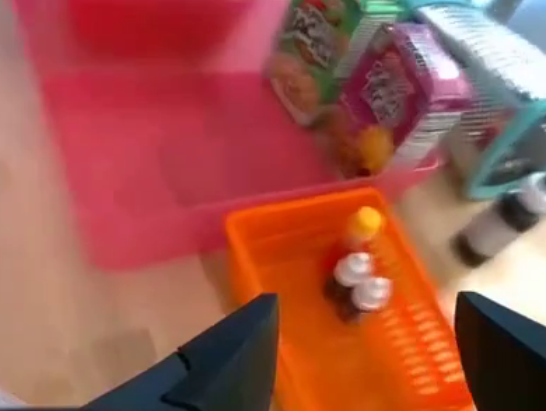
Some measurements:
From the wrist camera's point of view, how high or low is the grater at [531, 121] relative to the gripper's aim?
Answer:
Seen from the wrist camera, the grater at [531, 121] sits off the gripper axis vertically, at 1.5 centimetres up.
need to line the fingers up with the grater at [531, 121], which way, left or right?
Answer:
Relative to the gripper, the grater at [531, 121] is on the right.
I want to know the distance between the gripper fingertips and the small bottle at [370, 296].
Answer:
The gap between the jaw tips and the small bottle at [370, 296] is about 17.8 centimetres.
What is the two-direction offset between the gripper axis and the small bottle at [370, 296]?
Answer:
The in-plane displacement from the gripper axis to the small bottle at [370, 296] amounts to 1.1 centimetres right and 7.9 centimetres down.
